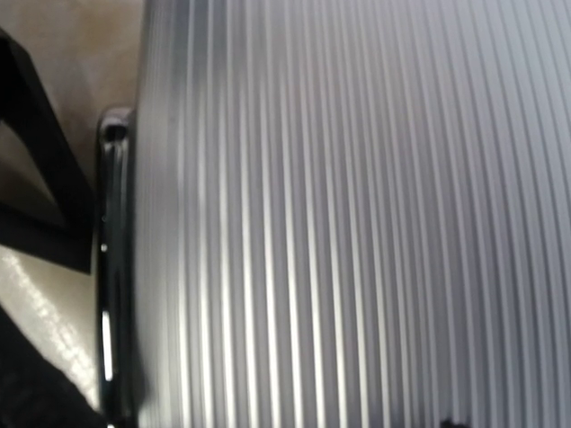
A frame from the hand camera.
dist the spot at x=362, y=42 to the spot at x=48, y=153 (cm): 10
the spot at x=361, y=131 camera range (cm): 11
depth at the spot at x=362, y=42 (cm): 11
